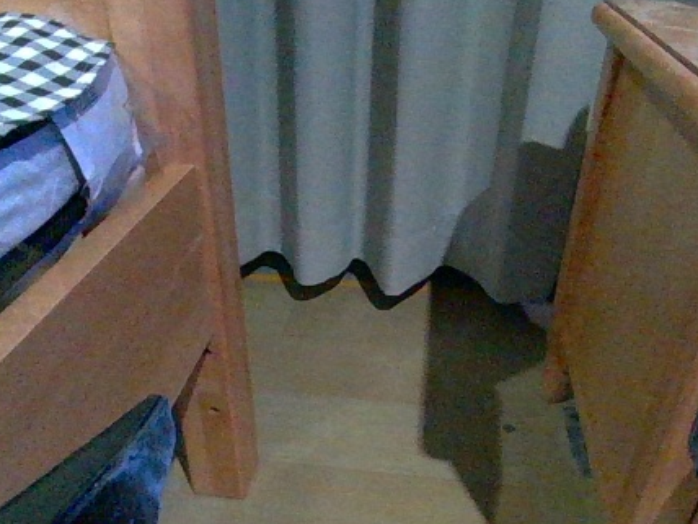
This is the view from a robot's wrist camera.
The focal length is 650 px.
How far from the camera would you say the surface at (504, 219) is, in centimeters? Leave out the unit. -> 89.9
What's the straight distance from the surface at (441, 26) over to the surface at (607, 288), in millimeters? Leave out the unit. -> 399
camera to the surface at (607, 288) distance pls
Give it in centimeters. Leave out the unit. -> 57.9
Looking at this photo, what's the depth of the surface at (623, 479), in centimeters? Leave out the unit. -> 47.7
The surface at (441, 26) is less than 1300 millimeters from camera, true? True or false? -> true
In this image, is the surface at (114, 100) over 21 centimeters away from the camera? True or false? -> true
